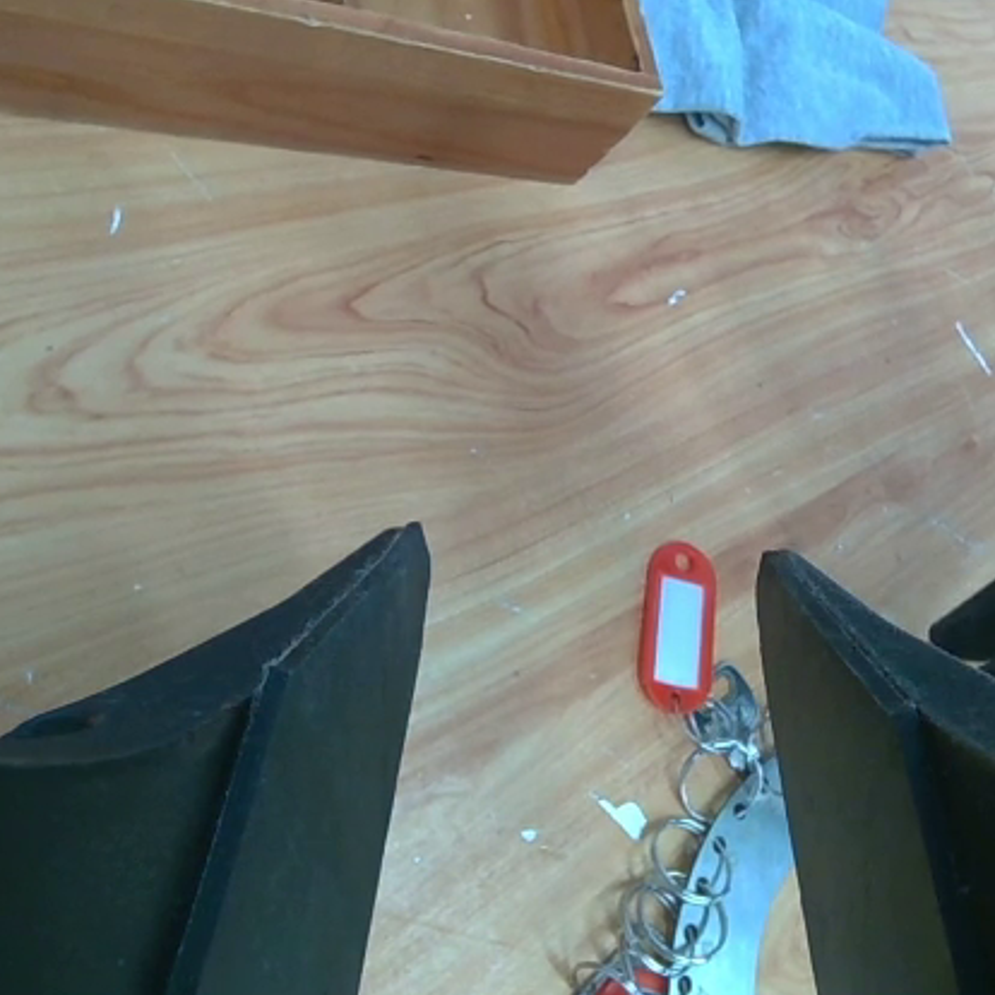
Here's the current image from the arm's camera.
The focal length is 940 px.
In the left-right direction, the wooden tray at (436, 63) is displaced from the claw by 4 cm to the left.
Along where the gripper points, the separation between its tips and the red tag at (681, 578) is 6 cm.
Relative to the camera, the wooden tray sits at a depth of 23 cm.
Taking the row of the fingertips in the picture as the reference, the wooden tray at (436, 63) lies above it.
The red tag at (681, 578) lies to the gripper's right.
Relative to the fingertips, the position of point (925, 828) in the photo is lower.
